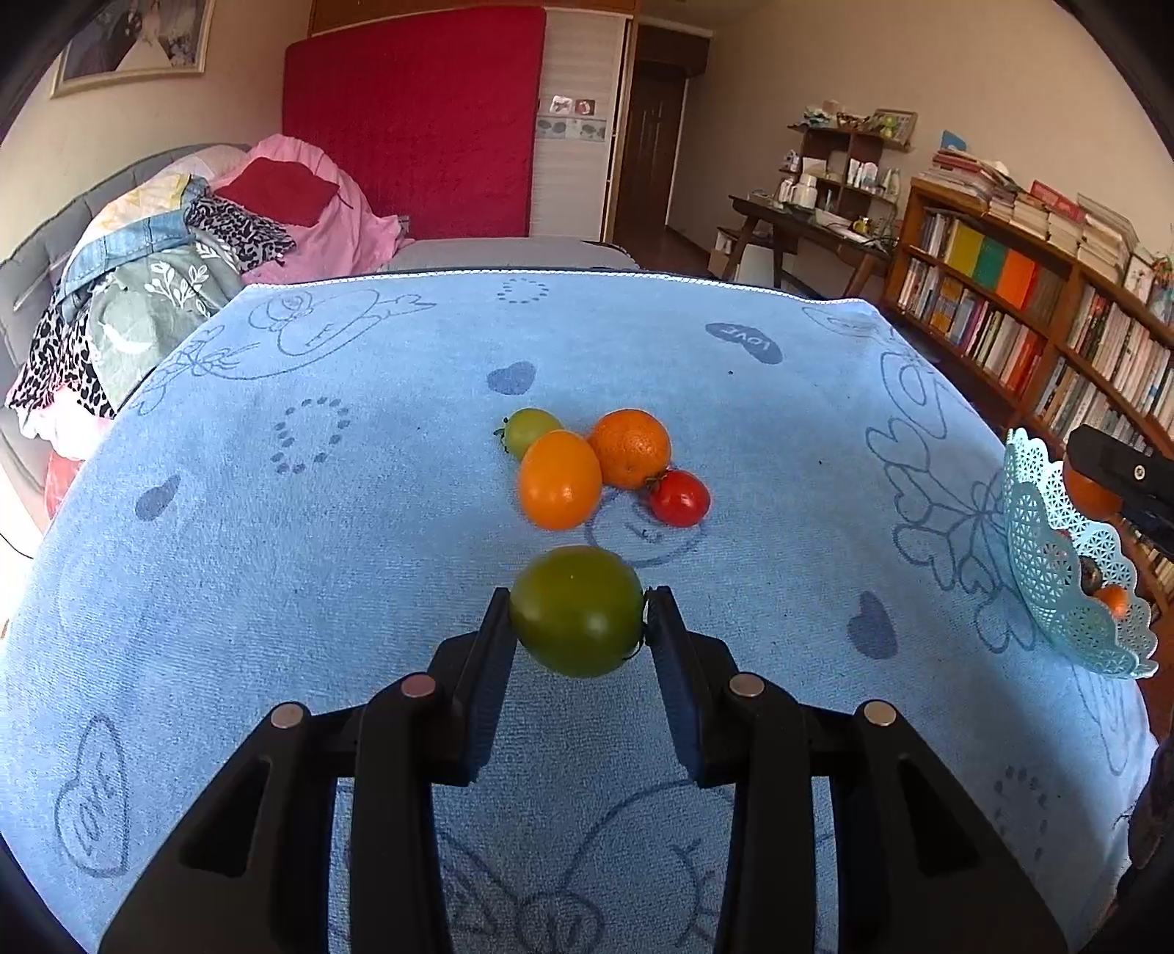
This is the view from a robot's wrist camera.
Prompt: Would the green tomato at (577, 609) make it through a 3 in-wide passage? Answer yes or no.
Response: yes

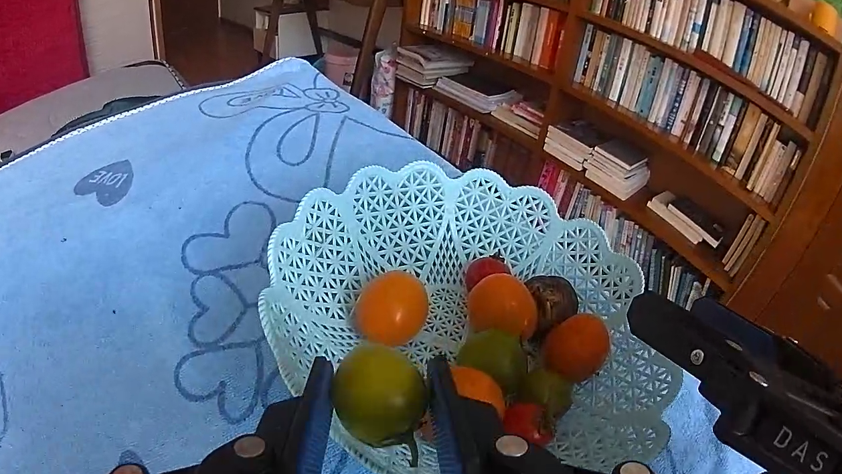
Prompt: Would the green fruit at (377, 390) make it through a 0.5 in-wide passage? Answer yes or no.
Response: no

